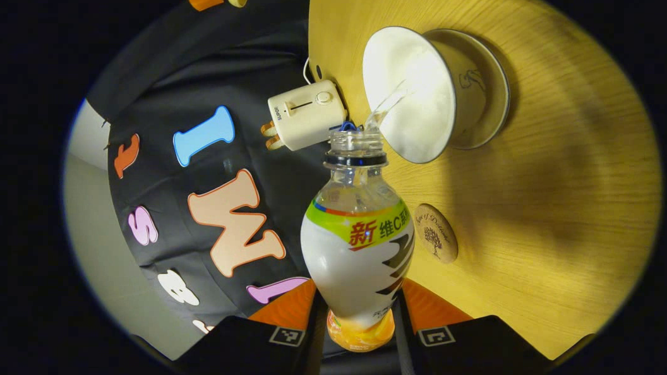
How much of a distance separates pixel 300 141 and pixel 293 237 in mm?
390

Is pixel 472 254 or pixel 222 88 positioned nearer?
pixel 472 254

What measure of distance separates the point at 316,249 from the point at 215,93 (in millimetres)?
892

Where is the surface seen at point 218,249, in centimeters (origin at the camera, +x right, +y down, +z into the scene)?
(-46.0, 26.3, 66.5)

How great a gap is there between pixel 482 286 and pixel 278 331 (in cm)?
21.9

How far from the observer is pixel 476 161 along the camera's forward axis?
12.5 centimetres

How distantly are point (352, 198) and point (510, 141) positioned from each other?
10.5 cm

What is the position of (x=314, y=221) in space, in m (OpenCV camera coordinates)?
(-0.009, 0.018, 0.090)

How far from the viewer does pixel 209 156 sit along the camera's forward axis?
686mm

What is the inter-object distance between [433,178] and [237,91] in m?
0.804

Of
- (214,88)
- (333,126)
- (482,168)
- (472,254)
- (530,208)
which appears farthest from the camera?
(214,88)

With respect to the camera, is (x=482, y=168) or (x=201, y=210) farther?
(x=201, y=210)

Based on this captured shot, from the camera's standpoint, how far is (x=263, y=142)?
0.690m

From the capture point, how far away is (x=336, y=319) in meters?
0.110

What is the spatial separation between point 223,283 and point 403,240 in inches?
34.16

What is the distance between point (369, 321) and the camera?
99mm

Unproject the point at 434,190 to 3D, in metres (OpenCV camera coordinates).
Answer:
(0.113, 0.004, 0.205)

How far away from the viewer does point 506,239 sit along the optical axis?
0.372ft

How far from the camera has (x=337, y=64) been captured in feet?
1.199

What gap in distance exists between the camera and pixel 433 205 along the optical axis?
0.220 meters

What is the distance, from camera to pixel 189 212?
67.7 centimetres

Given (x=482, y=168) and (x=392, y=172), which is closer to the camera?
(x=482, y=168)

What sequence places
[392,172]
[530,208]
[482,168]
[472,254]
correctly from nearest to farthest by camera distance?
[530,208] < [482,168] < [472,254] < [392,172]
